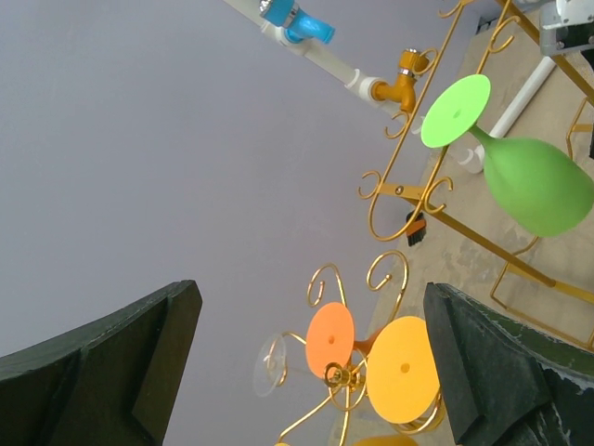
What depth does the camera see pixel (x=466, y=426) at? 10.3 centimeters
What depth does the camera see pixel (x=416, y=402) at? 26.3 centimeters
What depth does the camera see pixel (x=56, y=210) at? 62.1 centimeters
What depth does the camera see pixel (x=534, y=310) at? 55.5 centimeters
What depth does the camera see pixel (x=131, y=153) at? 65.9 centimeters
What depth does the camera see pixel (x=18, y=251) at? 60.5 centimeters
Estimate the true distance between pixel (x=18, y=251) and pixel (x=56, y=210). 7.5 centimeters
